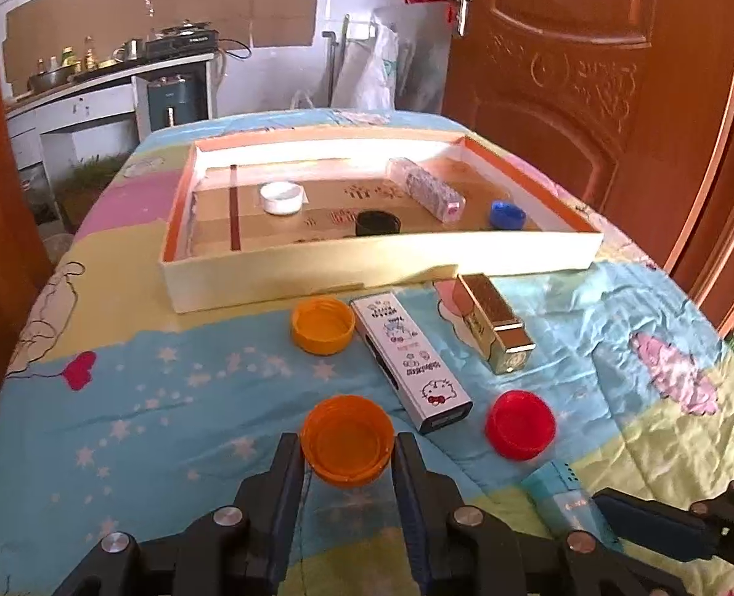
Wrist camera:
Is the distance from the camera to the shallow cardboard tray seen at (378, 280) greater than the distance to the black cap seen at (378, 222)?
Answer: No.
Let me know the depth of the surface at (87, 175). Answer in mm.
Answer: 1438 millimetres.
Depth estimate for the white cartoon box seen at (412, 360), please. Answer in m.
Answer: 0.165 metres.
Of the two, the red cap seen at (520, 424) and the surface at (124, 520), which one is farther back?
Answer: The red cap seen at (520, 424).
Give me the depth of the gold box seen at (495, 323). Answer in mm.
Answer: 180 millimetres.
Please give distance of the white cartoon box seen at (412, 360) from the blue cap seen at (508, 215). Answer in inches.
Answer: 7.2 inches.
